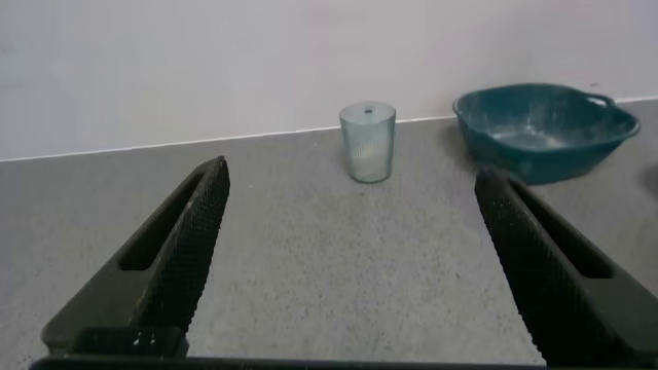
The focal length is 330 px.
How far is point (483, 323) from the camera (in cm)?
32.4
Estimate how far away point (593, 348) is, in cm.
6.6
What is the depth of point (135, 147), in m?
0.755
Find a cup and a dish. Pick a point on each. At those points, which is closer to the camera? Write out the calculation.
Cup: at (367, 142), depth ≈ 48.6 cm
Dish: at (545, 128), depth ≈ 56.7 cm
Depths: 48.6 < 56.7
Answer: cup
